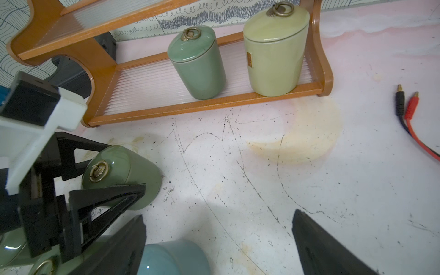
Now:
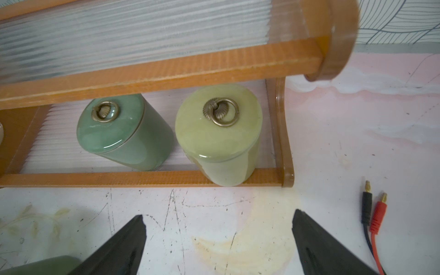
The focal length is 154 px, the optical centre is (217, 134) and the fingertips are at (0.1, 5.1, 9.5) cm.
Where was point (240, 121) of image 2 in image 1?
[294, 14]
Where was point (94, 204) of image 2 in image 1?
[163, 131]
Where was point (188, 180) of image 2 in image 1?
[242, 98]
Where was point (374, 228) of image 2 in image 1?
[408, 115]
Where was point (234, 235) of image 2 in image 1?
[282, 137]
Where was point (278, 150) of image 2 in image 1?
[317, 66]
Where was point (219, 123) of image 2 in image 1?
[280, 13]
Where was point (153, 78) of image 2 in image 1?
out of view
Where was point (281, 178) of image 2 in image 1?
[321, 86]
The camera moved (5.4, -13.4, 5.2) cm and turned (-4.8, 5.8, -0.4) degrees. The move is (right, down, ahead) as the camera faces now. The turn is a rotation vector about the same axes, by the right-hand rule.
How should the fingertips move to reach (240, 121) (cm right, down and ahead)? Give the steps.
Same point in image 1: (294, 14)
Lens distortion: small, but non-square pixels can throw off triangulation
Depth by eye ~ 12.3 cm
Right of the camera = (x - centre x) * depth / focal length = (240 - 217) * 12.3 / 154 = 1.8 cm
Down from the camera = (y - centre y) * depth / focal length = (121 - 134) * 12.3 / 154 = -1.0 cm
From the fingertips = (right, down, depth) - fingertips = (1.8, -1.0, 12.3) - (0.1, 5.1, 9.5) = (1.7, -6.1, 2.8) cm
Between the fingers? no
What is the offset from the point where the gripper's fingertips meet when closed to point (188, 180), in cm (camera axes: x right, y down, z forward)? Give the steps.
Same point in image 1: (242, 98)
Lens distortion: small, but non-square pixels can throw off triangulation
Depth by eye ~ 20.6 cm
Right of the camera ~ -3.9 cm
Down from the camera ~ 5.7 cm
From the fingertips = (right, down, depth) - fingertips = (-3.9, 5.7, 20.6) - (0.1, 5.1, 9.5) = (-4.0, 0.6, 11.1) cm
Between the fingers? no
